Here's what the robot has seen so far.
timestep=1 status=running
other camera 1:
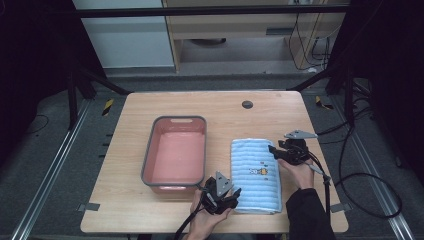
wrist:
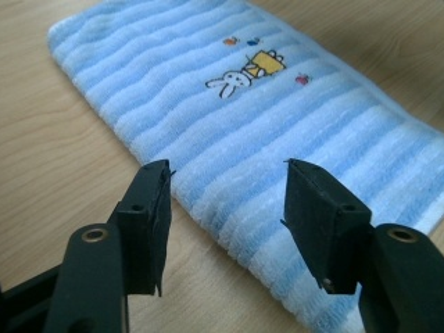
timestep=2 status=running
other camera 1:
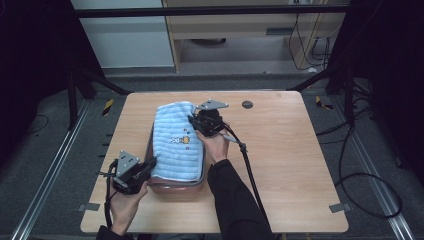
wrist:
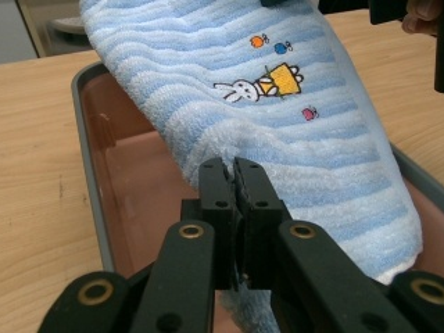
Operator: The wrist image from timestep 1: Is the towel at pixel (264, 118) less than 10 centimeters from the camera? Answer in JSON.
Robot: {"answer": false}
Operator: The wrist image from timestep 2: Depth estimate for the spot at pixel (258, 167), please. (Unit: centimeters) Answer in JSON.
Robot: {"answer_cm": 10.6}
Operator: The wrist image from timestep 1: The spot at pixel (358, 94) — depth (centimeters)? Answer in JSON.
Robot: {"answer_cm": 19.5}
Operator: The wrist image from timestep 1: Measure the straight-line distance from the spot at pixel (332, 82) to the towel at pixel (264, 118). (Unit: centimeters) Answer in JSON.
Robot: {"answer_cm": 5.8}
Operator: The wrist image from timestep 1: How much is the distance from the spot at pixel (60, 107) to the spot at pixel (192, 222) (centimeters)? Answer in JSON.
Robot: {"answer_cm": 12.0}
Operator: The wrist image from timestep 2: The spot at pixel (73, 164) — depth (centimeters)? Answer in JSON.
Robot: {"answer_cm": 29.3}
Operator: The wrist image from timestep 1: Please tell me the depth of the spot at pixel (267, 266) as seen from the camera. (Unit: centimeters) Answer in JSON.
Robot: {"answer_cm": 13.0}
